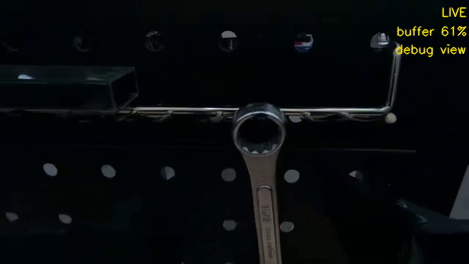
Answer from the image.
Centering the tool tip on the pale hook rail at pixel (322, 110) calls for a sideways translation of 2.4 centimeters right.
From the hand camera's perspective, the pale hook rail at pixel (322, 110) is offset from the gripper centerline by 3.0 centimeters up.
